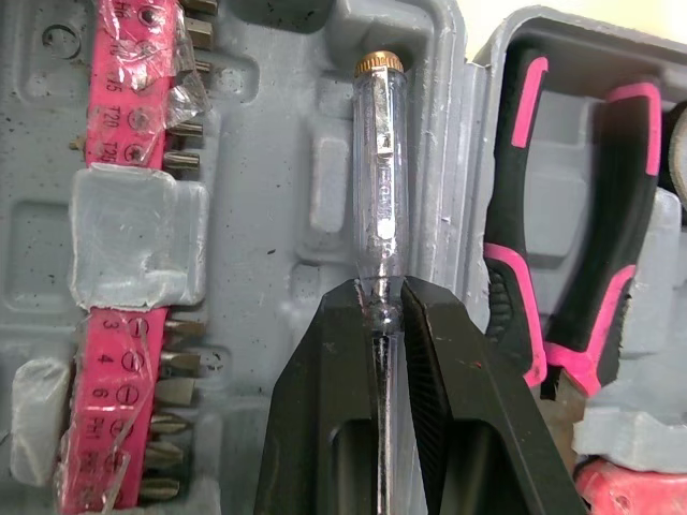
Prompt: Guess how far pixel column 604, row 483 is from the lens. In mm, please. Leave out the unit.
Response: 126

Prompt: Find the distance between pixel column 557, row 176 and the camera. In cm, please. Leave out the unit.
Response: 12.5

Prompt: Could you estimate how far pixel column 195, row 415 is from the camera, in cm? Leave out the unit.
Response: 10.3

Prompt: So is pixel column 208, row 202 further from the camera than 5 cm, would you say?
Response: yes

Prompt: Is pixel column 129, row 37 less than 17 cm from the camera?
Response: yes

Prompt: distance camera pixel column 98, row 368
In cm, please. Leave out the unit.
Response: 9.0

